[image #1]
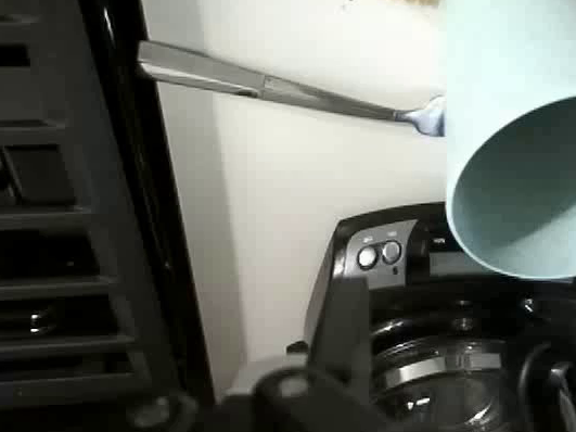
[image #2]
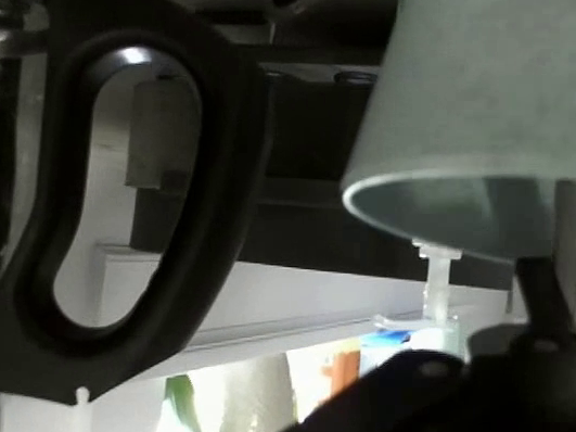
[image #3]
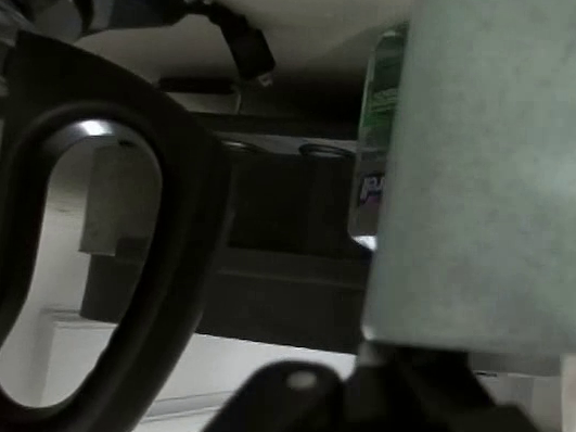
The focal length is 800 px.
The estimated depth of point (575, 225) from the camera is 11.0 centimetres.
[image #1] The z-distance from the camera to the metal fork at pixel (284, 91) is 38.1 centimetres.
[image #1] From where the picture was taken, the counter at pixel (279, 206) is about 44.9 centimetres away.
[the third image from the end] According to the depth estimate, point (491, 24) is 29.1 centimetres from the camera.
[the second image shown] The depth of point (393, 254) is 40.1 centimetres.
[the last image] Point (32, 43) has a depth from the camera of 23.3 centimetres.
